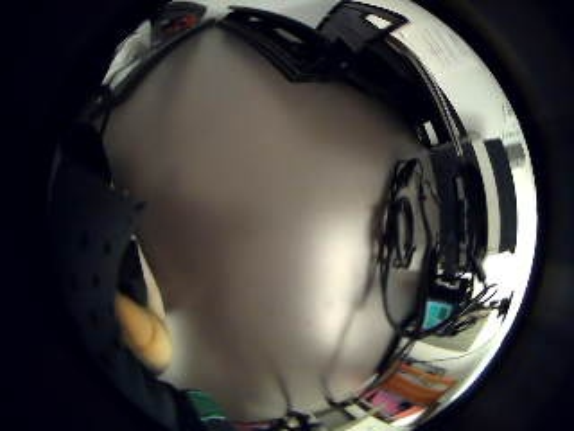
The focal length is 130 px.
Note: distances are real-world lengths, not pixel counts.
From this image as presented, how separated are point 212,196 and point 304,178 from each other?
2.57 inches

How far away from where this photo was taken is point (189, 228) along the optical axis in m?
0.069

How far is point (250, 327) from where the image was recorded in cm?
7.3

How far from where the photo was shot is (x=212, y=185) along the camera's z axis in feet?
0.254

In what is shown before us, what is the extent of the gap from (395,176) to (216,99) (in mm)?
216

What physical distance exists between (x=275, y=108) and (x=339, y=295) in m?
0.173

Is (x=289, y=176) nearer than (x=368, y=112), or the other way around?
(x=289, y=176)

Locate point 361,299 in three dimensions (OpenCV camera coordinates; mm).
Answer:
(71, 93, 111)

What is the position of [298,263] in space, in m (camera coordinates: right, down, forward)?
(0.005, 0.039, 0.092)

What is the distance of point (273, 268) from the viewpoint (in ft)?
0.280

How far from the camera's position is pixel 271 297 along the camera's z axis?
0.269 feet

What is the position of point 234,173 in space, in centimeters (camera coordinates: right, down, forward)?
(-3.7, -2.3, 8.3)

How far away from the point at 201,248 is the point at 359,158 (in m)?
0.158

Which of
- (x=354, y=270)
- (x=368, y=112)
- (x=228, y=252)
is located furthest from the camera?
(x=368, y=112)

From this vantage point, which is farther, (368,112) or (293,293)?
(368,112)

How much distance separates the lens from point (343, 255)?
0.351ft

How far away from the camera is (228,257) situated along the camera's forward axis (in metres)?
0.076

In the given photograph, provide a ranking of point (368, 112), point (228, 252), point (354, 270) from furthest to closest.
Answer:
point (368, 112)
point (354, 270)
point (228, 252)

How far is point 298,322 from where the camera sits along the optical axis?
0.283 ft

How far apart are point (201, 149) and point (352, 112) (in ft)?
0.556

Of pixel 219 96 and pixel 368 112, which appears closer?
pixel 219 96

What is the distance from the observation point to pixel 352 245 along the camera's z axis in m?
0.112
